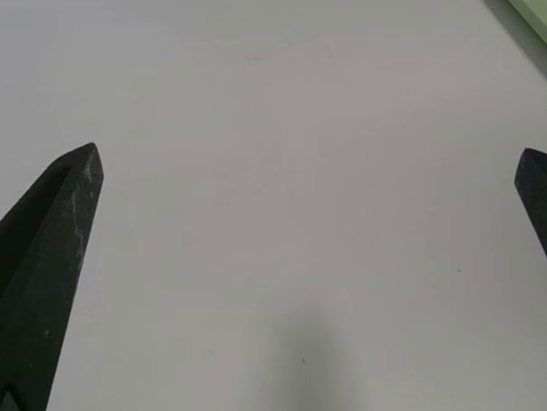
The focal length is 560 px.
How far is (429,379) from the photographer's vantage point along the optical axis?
0.636 feet

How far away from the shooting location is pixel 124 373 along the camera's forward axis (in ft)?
0.665

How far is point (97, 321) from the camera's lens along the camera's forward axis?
21.7cm

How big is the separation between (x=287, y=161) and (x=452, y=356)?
11.2 cm

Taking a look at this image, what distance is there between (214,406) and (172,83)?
180 mm

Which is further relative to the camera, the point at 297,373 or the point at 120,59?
the point at 120,59

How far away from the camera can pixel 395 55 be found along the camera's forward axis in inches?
12.12

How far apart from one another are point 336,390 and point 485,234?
0.090m

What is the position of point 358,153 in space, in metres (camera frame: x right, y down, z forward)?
(0.040, -0.025, 0.264)

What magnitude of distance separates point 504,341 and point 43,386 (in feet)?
0.539

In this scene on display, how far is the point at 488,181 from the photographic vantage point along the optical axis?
0.247 metres

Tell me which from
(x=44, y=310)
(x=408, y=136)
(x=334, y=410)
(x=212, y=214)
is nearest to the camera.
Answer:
(x=44, y=310)

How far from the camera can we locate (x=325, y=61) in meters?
0.309

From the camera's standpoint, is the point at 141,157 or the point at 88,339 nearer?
the point at 88,339

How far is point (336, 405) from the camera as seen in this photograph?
0.191 meters

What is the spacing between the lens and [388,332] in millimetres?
206

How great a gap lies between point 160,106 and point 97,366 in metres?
0.142

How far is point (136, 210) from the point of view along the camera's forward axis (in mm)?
250

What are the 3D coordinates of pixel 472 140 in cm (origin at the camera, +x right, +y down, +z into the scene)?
(9.3, -3.1, 26.3)

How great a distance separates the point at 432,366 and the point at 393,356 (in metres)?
0.013

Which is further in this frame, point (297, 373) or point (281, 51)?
point (281, 51)

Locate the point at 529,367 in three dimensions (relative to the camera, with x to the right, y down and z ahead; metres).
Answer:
(0.087, 0.055, 0.194)

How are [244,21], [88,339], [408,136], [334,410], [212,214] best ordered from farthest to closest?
1. [244,21]
2. [408,136]
3. [212,214]
4. [88,339]
5. [334,410]
